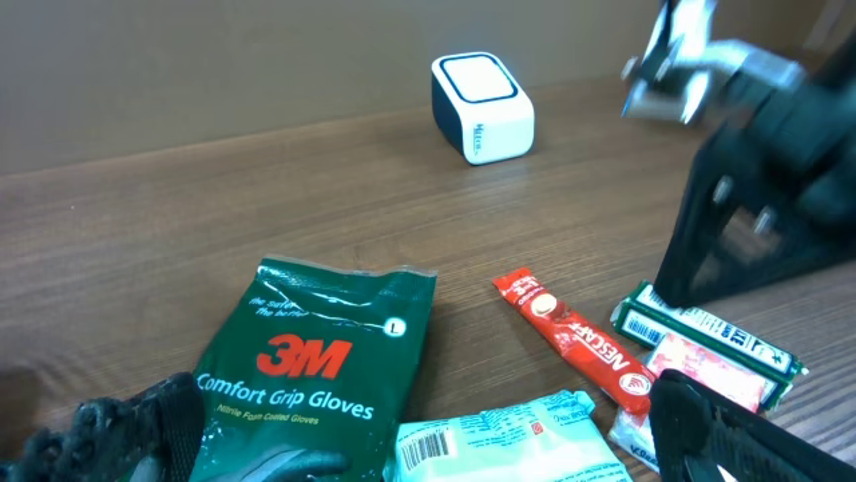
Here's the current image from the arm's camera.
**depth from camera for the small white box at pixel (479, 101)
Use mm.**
Approx. 467 mm

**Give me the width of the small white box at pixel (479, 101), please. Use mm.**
Approx. 112 mm

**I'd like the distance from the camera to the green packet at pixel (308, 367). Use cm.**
Approx. 25.6 cm

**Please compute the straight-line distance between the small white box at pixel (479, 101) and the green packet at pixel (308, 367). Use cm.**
Approx. 33.3 cm

